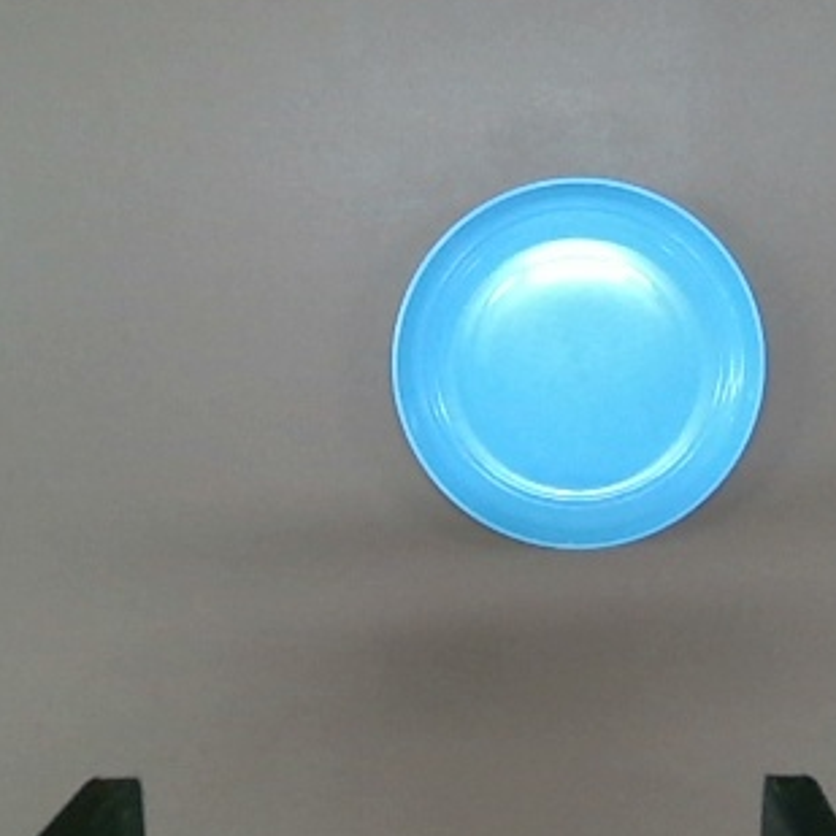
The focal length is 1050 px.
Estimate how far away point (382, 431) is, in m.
0.587
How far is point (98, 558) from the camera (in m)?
0.597
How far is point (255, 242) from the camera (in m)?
0.576
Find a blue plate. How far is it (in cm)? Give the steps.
Position in the image: (577, 336)
Edges: (393, 363), (764, 363)
Span in pixels = 764 - 393 = 371 px
Actual span ≈ 19.8 cm
Distance = focal length · actual span / span in pixels = 1050 · 19.8 / 371 = 56.0 cm
